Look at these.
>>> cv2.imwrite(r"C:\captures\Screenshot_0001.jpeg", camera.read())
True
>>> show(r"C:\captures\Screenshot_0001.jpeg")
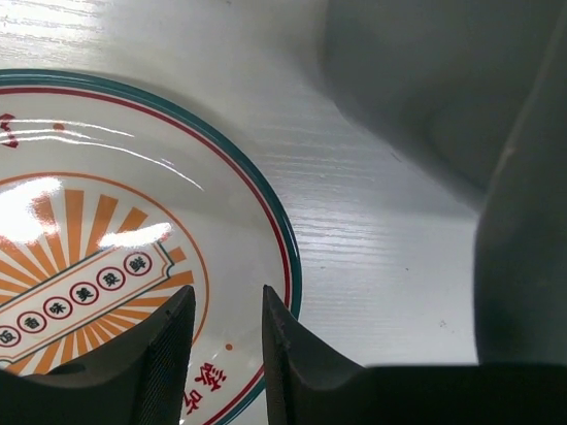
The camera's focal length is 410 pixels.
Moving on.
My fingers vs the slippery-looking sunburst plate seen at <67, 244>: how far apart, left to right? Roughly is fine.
7 centimetres to the left
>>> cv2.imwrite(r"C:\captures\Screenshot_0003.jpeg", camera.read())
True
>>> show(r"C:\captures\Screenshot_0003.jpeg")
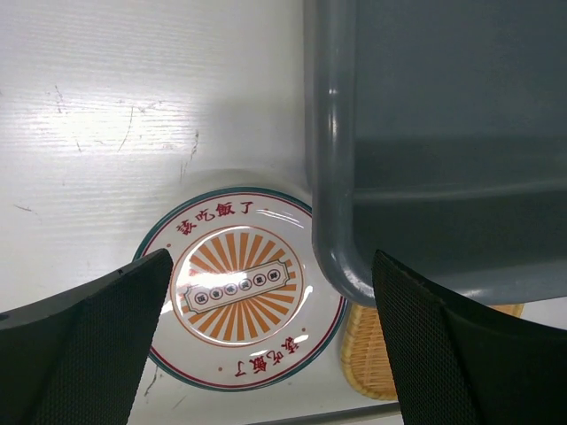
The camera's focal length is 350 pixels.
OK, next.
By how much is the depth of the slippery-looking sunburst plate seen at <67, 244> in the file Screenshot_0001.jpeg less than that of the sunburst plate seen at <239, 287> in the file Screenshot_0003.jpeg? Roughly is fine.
15 centimetres
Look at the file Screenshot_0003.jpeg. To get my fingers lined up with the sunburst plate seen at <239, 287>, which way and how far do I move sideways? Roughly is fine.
4 centimetres to the left
